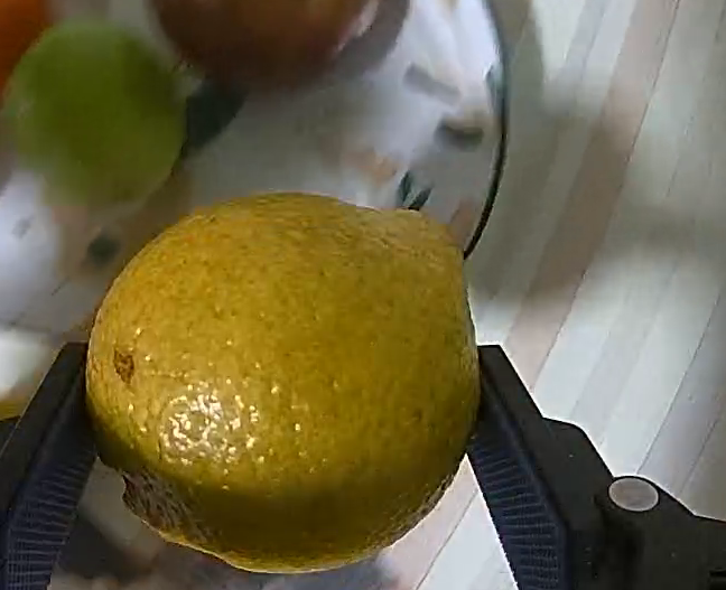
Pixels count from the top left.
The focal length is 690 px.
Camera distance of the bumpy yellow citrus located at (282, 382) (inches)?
3.4 inches

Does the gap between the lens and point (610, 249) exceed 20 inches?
No

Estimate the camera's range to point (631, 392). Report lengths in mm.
205 millimetres

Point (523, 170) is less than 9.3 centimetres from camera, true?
No

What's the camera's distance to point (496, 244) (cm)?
21.2 centimetres

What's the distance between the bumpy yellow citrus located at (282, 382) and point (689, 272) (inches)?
6.4 inches

